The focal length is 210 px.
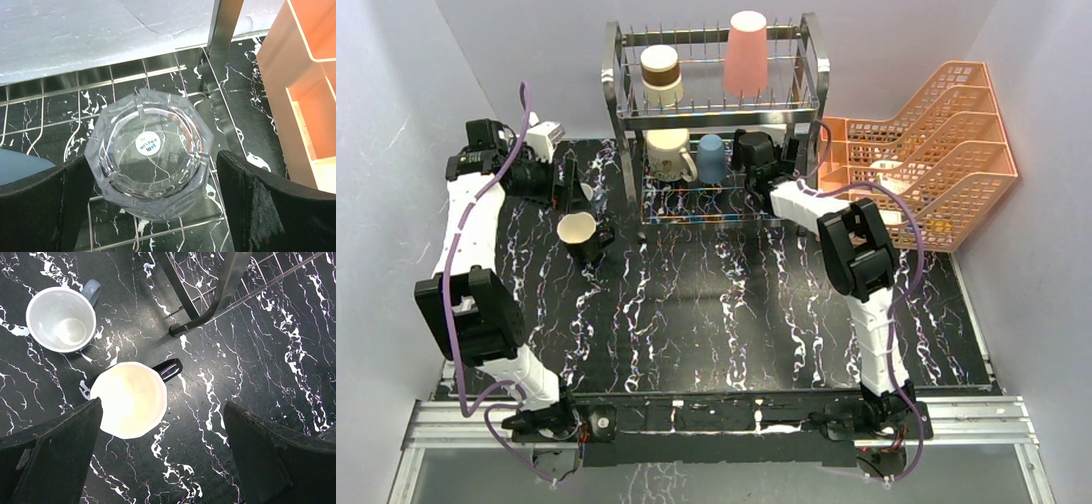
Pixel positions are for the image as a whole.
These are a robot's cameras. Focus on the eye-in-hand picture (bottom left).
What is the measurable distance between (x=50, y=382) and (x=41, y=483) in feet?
0.832

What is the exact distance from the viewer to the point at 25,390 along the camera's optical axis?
0.951 feet

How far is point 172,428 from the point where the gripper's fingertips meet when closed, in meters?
0.221

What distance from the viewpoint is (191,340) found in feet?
1.165

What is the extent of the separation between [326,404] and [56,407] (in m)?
0.552

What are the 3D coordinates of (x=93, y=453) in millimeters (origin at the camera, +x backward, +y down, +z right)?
(-325, 118, -112)

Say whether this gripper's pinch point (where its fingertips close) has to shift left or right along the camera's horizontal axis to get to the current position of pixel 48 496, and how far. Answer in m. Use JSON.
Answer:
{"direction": "left", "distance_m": 0.045}

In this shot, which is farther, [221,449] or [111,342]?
[221,449]

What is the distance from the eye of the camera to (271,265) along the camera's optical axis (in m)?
0.388

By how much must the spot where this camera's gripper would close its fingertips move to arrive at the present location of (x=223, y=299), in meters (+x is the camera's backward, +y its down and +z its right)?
(-0.043, -0.093, 0.058)

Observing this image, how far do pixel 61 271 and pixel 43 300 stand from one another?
106 millimetres

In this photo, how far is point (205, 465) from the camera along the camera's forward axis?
385 mm

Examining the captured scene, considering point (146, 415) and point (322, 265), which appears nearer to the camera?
point (146, 415)

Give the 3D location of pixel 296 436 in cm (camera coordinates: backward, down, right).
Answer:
(-8.1, 2.3, 5.3)

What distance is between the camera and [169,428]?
1.174 feet

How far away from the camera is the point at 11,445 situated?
67 millimetres

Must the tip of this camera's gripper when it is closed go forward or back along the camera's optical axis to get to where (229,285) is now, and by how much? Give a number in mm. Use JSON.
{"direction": "forward", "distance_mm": 26}

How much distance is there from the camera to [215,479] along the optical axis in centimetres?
39.4

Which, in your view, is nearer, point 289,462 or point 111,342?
point 289,462

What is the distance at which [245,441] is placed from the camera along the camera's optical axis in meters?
0.107

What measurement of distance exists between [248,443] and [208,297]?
12.21 inches

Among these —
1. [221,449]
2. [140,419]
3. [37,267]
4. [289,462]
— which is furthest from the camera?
[221,449]

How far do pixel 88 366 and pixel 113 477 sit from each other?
0.605 feet

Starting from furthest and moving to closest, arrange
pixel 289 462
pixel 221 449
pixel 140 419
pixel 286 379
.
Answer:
pixel 286 379 → pixel 221 449 → pixel 140 419 → pixel 289 462

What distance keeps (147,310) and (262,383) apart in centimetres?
26.3

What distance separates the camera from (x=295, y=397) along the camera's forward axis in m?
0.433

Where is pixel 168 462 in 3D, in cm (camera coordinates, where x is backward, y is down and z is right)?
(-36.3, 14.7, 0.8)
